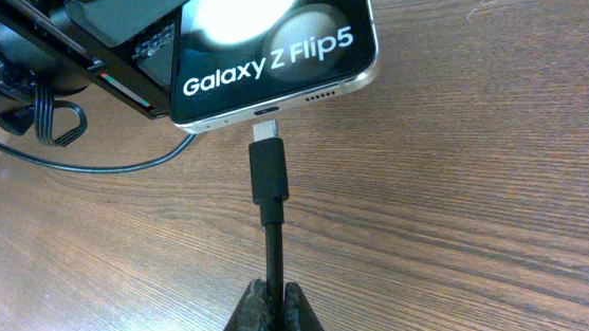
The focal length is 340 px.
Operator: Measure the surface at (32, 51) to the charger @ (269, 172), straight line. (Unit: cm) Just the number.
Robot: 13.1
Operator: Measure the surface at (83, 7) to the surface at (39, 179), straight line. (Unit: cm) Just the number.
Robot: 55.4
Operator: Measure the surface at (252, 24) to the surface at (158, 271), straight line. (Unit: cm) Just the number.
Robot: 26.1
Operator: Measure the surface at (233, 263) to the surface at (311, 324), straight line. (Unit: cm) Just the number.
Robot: 20.5
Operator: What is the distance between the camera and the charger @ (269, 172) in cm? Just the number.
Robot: 10.0
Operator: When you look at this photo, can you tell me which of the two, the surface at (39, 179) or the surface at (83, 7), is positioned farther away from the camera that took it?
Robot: surface at (39, 179)
